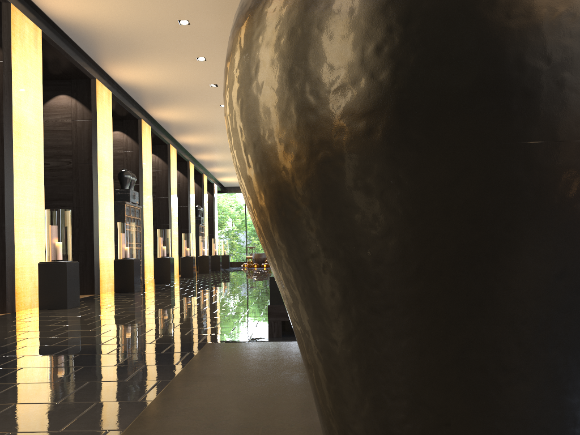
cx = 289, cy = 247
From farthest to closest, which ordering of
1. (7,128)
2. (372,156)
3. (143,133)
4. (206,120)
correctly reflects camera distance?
(206,120) → (143,133) → (7,128) → (372,156)

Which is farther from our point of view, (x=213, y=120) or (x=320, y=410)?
(x=213, y=120)

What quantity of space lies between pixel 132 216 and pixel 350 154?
1194 cm

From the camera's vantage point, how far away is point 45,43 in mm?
7971

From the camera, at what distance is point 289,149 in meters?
0.25

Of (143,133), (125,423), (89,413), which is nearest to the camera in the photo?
(125,423)

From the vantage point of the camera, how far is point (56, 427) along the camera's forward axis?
2120 mm

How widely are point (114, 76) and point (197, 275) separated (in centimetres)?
821

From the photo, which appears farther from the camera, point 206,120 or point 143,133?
point 206,120

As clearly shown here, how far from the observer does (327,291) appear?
0.88 feet

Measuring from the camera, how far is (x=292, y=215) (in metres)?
0.27

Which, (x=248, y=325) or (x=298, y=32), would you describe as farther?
(x=248, y=325)

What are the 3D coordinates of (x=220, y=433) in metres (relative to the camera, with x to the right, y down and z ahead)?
(-0.08, 0.21, 0.57)

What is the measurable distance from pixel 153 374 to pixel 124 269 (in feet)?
23.8

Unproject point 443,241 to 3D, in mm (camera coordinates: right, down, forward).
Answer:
(69, -3, 224)

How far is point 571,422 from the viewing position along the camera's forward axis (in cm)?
25

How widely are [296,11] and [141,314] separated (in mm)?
6226

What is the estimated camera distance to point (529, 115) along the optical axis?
7.9 inches

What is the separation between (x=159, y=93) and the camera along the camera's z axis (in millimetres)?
11342

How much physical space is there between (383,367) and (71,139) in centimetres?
1046

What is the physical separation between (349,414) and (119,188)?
13.0 m

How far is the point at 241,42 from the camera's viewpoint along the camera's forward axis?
10.9 inches

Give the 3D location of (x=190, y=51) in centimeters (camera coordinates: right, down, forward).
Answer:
(-181, -353, 907)
